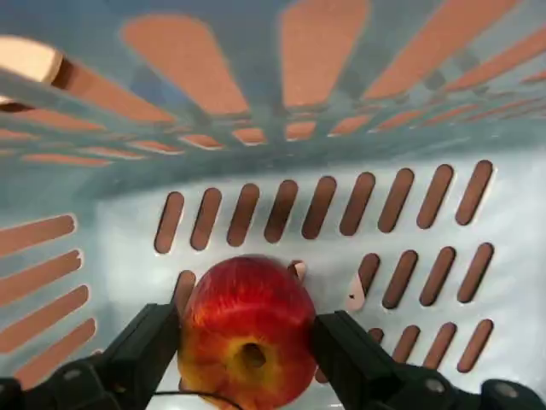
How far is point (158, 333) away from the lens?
0.11 meters

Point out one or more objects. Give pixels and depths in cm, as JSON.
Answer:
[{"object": "red apple", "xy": [246, 300], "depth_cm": 13.0}]

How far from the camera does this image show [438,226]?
187mm

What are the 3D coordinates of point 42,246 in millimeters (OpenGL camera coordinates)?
(-108, -18, -151)

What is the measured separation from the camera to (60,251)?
0.16 meters

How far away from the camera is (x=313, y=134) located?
0.501 ft

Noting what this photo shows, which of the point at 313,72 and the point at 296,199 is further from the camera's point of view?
the point at 296,199

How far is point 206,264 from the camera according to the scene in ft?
0.64

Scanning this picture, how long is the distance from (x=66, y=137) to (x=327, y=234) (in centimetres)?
13.6

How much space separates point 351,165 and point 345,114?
0.258 feet

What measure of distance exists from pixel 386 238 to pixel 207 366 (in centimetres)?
11.7

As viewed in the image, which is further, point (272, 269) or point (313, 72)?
point (272, 269)

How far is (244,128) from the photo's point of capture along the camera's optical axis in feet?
0.38

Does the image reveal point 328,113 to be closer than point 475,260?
Yes

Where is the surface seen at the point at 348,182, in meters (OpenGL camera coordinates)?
(0.041, 0.015, -0.185)

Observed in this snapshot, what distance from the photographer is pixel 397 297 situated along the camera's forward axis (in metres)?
0.20

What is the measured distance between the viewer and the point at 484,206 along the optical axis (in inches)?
7.26

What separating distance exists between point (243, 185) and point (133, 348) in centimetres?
10.6
